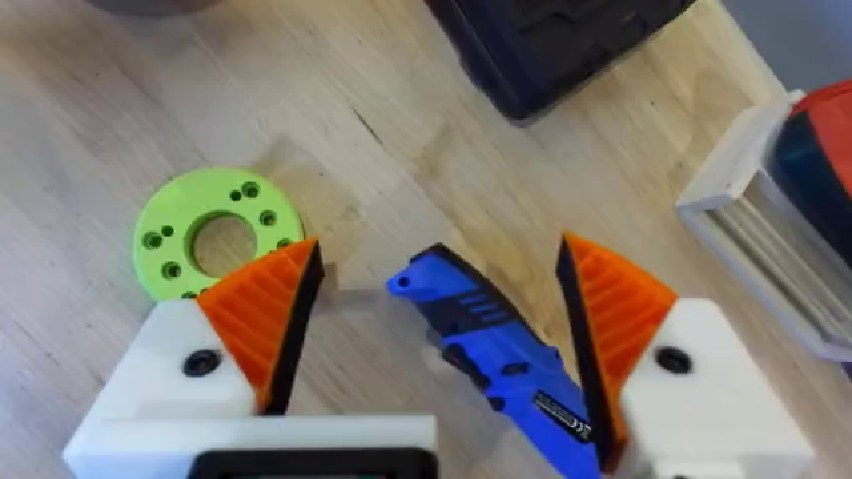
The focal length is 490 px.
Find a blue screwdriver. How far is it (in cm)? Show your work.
Location: (499, 351)
Endpoints: (482, 391), (537, 336)
Apparent size = √((537 − 482)² + (391 − 336)²) = 78 px
Actual size ≈ 4.6 cm
Distance = focal length × actual size ÷ apparent size = 490 × 4.6 ÷ 78 = 28.9 cm
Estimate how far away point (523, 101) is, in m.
0.312
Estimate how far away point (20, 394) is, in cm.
25.6
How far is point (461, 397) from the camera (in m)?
0.317
